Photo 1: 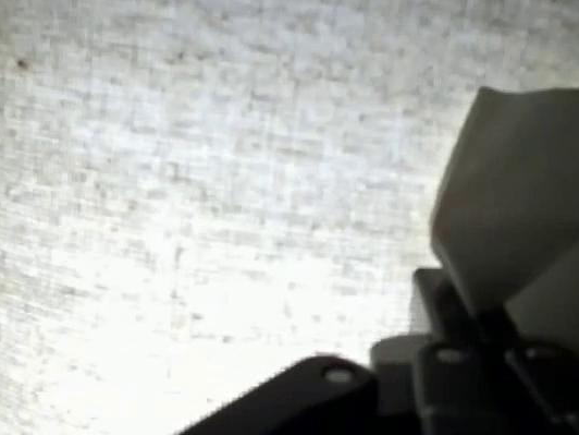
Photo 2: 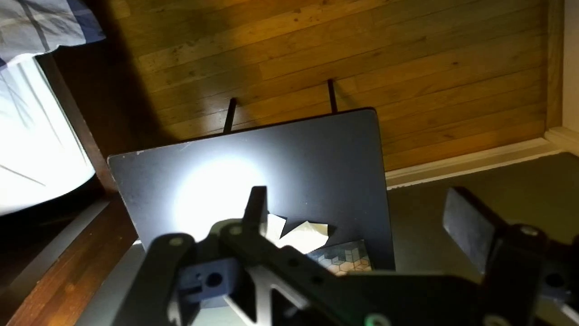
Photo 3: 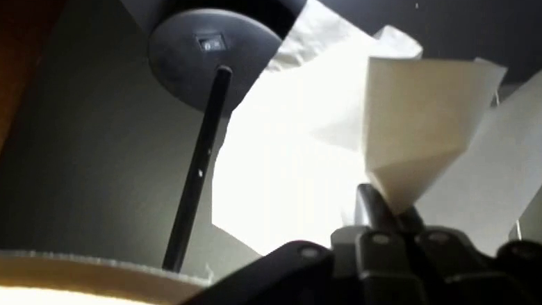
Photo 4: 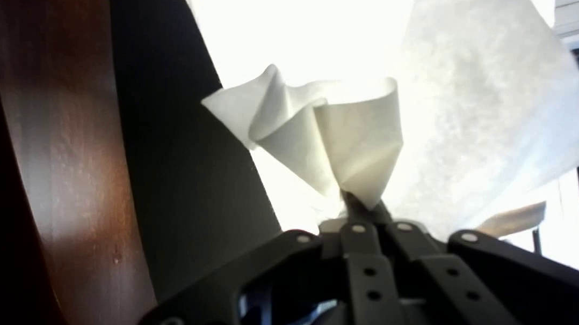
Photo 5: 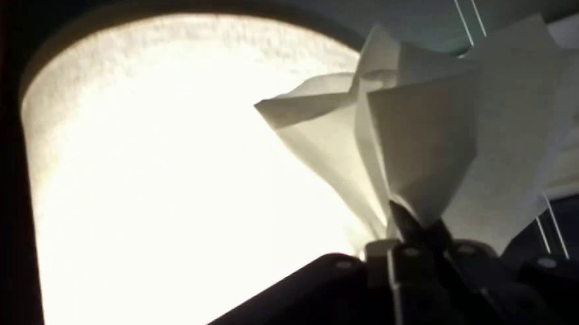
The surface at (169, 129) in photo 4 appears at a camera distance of 35 cm.
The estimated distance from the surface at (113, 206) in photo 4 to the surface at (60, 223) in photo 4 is 5 cm.
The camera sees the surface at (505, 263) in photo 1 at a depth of 16 cm.
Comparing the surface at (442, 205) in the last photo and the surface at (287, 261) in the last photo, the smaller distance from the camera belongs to the surface at (442, 205) in the last photo.
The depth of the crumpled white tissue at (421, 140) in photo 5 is 15 cm.
